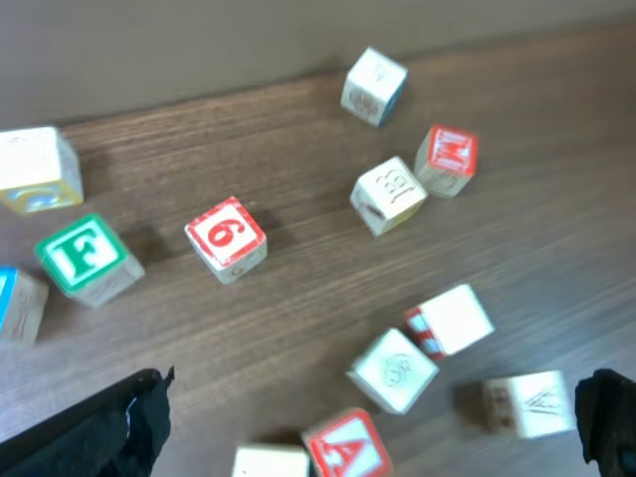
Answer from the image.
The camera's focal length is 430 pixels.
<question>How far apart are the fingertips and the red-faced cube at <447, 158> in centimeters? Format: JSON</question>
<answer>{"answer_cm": 19.3}</answer>
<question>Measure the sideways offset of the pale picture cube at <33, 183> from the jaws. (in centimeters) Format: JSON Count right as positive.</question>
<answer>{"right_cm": -16.8}</answer>
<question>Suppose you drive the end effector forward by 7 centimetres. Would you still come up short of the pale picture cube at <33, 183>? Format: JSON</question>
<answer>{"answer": true}</answer>
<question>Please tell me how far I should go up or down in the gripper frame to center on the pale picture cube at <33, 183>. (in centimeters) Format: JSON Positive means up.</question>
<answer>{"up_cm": 0.6}</answer>
